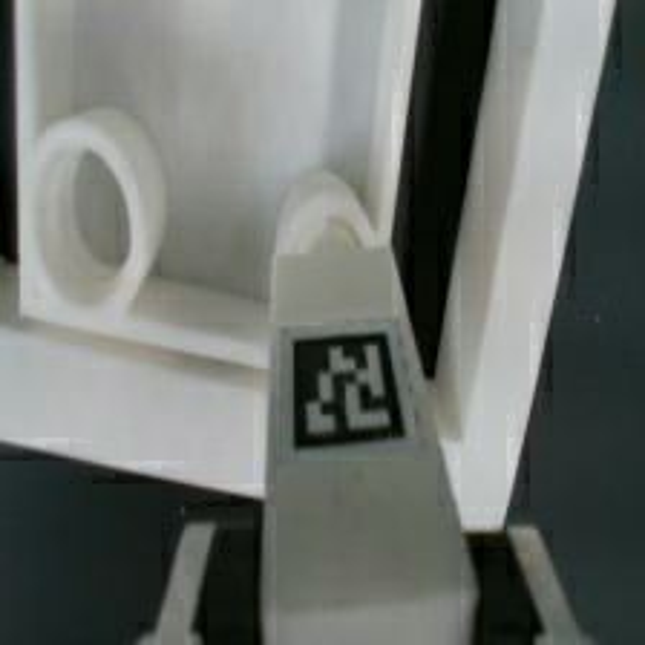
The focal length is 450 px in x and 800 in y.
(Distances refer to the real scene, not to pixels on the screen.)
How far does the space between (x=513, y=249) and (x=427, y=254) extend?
0.108 ft

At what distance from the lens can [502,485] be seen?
14.8cm

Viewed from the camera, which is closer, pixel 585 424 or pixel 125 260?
pixel 125 260

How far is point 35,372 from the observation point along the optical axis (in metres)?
0.12

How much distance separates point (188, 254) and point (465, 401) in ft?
0.30

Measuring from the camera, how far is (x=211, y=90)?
0.466 feet

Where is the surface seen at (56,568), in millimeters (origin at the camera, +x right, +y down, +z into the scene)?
(-99, 52, 166)

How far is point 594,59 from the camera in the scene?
0.13 meters

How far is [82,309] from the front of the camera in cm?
12.3

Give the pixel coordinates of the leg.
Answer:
(352, 404)

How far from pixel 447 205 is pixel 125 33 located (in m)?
0.11

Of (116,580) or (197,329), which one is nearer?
(197,329)

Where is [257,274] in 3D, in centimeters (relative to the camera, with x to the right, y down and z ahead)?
(-2.3, -0.8, 15.3)

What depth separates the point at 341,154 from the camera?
149 millimetres

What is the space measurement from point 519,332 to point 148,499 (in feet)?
0.43

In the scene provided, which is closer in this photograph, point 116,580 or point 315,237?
point 315,237

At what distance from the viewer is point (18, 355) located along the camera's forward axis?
4.83 inches

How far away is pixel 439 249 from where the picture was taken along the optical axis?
0.526 ft

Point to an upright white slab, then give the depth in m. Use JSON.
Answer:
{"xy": [496, 260], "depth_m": 0.134}
